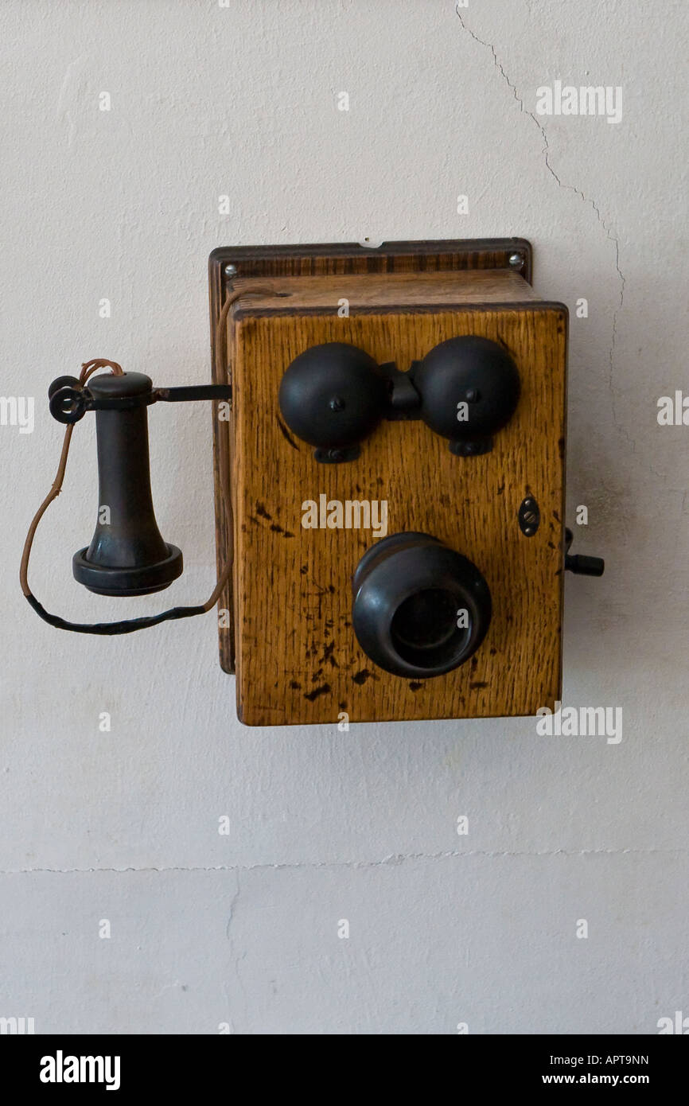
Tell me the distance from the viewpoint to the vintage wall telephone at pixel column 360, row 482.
965 mm
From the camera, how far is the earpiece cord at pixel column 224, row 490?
1090 mm
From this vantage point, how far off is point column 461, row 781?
1191 mm
